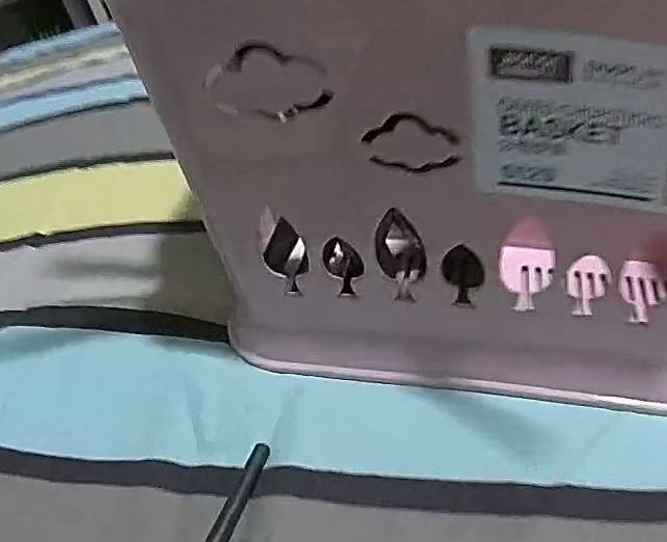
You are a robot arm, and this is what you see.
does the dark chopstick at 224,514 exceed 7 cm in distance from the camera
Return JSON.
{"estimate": true}

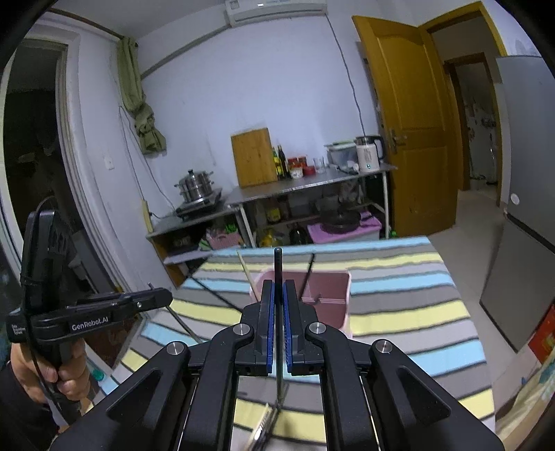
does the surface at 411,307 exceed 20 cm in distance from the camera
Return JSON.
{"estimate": true}

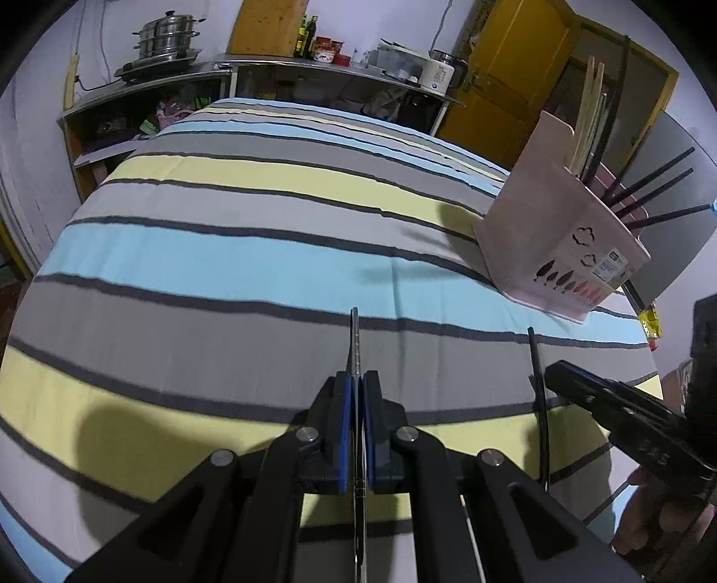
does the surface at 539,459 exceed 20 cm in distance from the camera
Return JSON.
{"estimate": false}

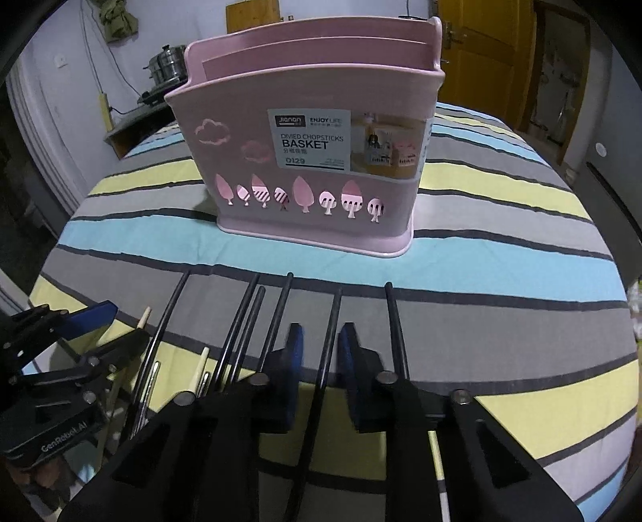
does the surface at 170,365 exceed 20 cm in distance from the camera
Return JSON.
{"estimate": false}

